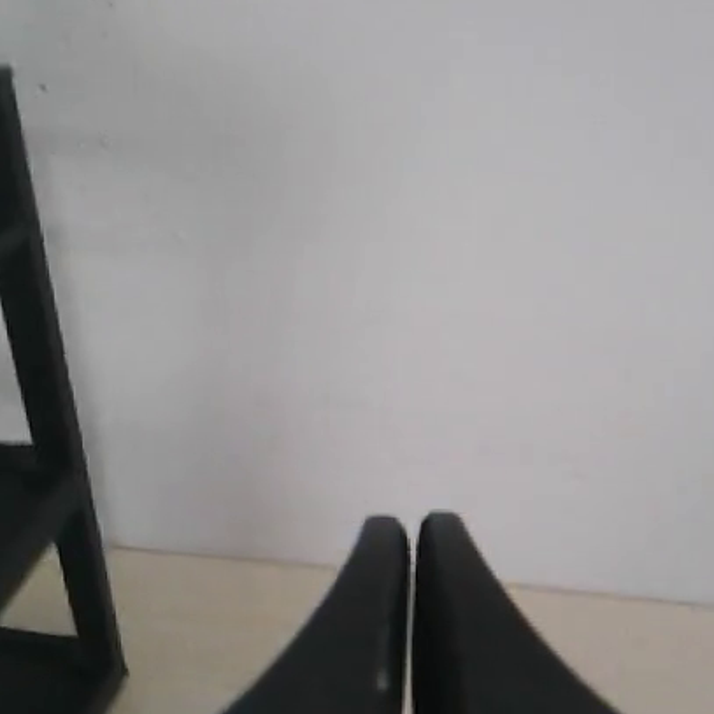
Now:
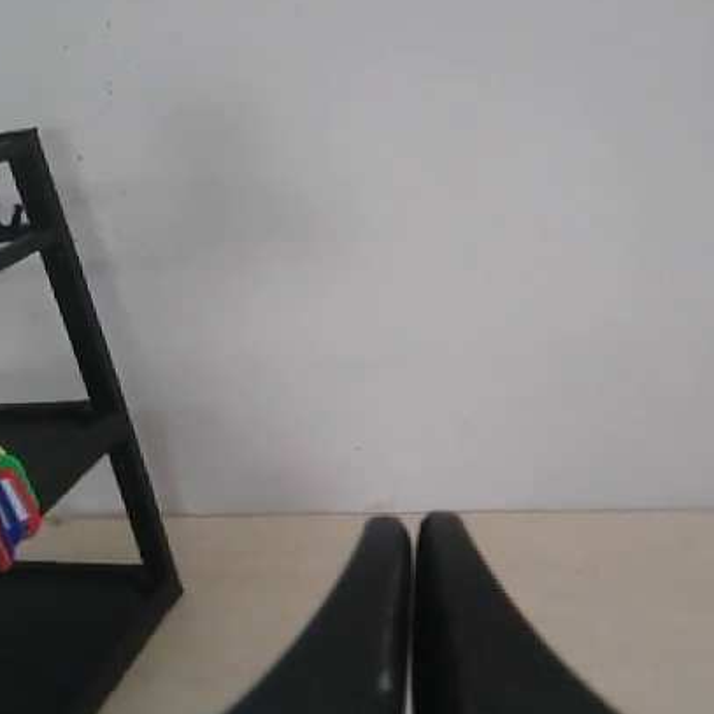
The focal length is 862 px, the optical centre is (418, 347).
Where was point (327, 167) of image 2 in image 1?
[405, 161]
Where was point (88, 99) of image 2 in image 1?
[61, 2]
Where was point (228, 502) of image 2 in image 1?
[181, 538]
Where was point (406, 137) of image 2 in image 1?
[527, 141]
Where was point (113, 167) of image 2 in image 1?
[85, 106]
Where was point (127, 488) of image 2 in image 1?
[71, 559]
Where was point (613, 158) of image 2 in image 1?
out of view
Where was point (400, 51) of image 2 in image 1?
[551, 23]
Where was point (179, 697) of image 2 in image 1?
out of view
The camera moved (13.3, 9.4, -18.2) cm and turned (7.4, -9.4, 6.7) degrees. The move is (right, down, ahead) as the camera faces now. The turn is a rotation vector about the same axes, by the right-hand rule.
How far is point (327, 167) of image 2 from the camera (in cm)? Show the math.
Same point in image 1: (405, 161)
Lens distortion: small
Corrected for the turn = (405, 161) rotated by (-7.4, 9.4, -6.7) degrees = (531, 268)
Disparity in x = 531 - 327 = 204 px
Pixels from centre = 531 - 418 = 113 px
Depth = (focal length · move right - pixels from centre · move ahead) / disparity = (862 · 13.3 - 113 · (-18.2)) / 204 = (11464.6 - (-2056.6)) / 204 = 13521.2 / 204 = 66.3 cm
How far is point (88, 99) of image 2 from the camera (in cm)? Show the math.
Same point in image 1: (61, 2)
Lens distortion: small
Corrected for the turn = (61, 2) rotated by (-7.4, 9.4, -6.7) degrees = (200, 171)
Disparity in x = 200 - 88 = 112 px
Pixels from centre = 200 - 418 = -218 px
Depth = (focal length · move right - pixels from centre · move ahead) / disparity = (862 · 13.3 - (-218) · (-18.2)) / 112 = (11464.6 - 3967.6) / 112 = 7497 / 112 = 66.9 cm
